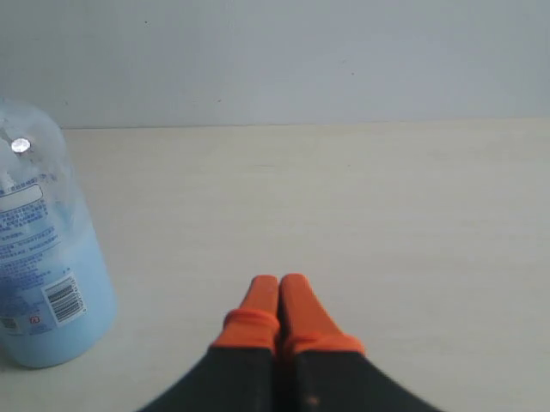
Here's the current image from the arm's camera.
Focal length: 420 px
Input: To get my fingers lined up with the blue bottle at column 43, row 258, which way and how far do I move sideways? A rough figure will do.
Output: left 15 centimeters
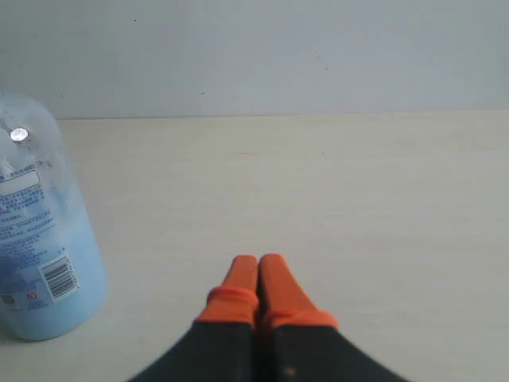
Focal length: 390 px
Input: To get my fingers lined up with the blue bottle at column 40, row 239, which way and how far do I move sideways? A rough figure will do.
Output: left 15 centimeters
